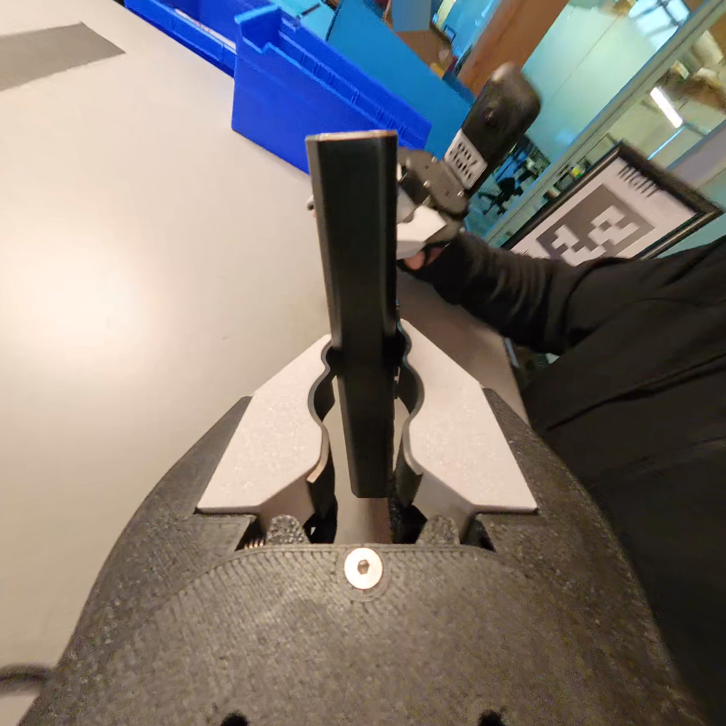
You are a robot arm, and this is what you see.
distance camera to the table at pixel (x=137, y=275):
22.0 centimetres
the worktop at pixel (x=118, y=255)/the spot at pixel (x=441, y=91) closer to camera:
the worktop at pixel (x=118, y=255)
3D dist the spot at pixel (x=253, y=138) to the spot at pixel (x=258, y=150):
1.6 centimetres
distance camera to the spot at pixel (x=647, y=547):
25.1 centimetres
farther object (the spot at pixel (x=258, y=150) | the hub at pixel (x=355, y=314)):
the spot at pixel (x=258, y=150)
